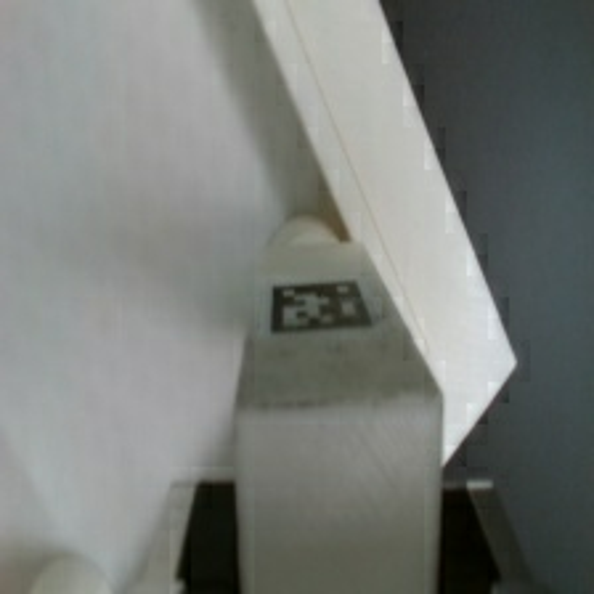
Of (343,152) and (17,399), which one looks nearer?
(343,152)

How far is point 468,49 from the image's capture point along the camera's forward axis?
0.475ft

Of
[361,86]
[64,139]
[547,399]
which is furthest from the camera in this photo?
[547,399]

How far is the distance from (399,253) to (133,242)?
0.290 feet

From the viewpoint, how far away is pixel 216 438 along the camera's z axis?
0.502 feet

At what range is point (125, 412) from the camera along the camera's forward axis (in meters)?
0.150

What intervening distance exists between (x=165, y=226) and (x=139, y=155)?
0.016m

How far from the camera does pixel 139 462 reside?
15.3 centimetres

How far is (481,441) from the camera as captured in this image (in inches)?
6.42

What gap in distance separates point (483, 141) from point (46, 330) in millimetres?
158

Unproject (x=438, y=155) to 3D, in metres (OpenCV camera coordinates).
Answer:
(0.049, -0.027, 0.149)

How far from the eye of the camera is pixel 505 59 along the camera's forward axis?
0.479ft

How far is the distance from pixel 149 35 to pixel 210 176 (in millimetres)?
31

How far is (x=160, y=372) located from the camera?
5.87 inches

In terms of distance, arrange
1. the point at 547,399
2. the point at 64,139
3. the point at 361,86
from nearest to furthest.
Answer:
the point at 361,86
the point at 64,139
the point at 547,399

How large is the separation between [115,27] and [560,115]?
0.503ft

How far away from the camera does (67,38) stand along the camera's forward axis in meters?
0.135

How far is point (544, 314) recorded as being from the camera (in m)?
0.158

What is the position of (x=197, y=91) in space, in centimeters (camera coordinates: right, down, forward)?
(-3.4, -3.7, 13.9)

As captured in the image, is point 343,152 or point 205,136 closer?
point 343,152

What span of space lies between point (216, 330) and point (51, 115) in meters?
0.066

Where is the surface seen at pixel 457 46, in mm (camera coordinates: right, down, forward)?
(54, -48, 145)

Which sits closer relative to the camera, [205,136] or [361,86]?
[361,86]
